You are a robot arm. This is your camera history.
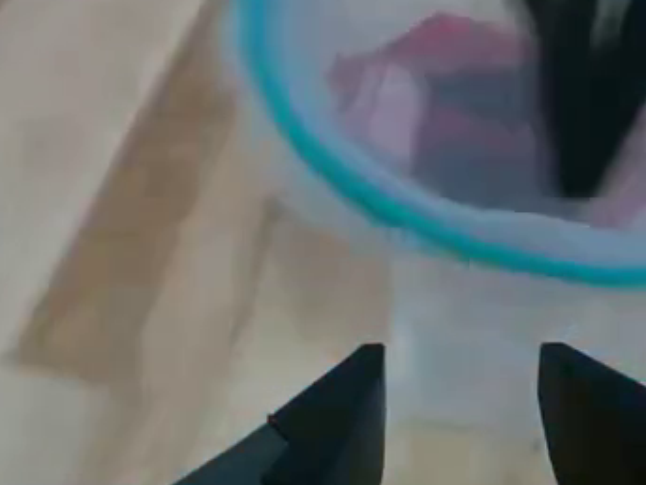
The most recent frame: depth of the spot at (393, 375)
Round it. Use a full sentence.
The distance from the camera to the spot at (393, 375) is 18 centimeters.
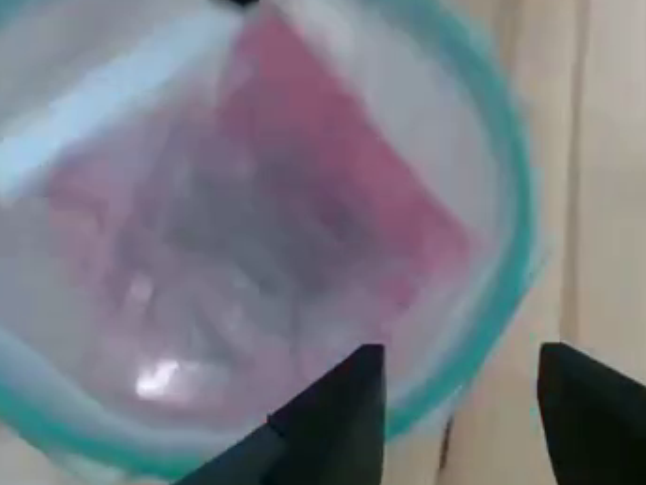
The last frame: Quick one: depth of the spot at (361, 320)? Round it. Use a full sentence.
The spot at (361, 320) has a depth from the camera of 23 centimeters.
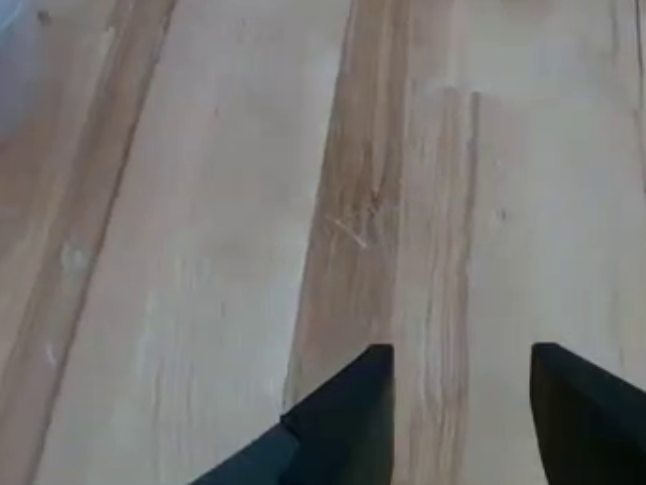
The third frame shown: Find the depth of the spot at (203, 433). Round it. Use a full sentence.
Measured from the camera, the spot at (203, 433) is 20 centimeters away.
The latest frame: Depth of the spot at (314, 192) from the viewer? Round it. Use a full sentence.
The camera's distance to the spot at (314, 192) comes out to 24 centimeters.
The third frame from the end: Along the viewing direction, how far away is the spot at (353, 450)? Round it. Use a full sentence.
The spot at (353, 450) appears at a camera distance of 7 centimeters.
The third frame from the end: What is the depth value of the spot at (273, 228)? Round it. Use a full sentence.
The spot at (273, 228) has a depth from the camera of 21 centimeters.
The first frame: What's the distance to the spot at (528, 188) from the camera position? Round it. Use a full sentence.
The camera is separated from the spot at (528, 188) by 22 centimeters.
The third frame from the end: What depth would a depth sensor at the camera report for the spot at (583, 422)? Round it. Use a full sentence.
The range from the camera to the spot at (583, 422) is 8 centimeters.
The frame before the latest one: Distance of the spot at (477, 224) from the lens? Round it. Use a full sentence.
The image puts the spot at (477, 224) at a depth of 25 centimeters.
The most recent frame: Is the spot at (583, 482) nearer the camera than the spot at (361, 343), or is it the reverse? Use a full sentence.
Comparing how far the spot at (583, 482) and the spot at (361, 343) are from the camera, the nearer is the spot at (583, 482).
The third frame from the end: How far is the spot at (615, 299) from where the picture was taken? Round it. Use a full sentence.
The distance from the camera to the spot at (615, 299) is 20 centimeters.
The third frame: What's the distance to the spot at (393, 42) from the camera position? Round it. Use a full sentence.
Looking through the camera, the spot at (393, 42) is about 26 centimeters away.
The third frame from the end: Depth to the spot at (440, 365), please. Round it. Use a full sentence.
The z-distance from the camera to the spot at (440, 365) is 19 centimeters.
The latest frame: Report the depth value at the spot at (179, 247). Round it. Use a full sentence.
Measured from the camera, the spot at (179, 247) is 23 centimeters away.
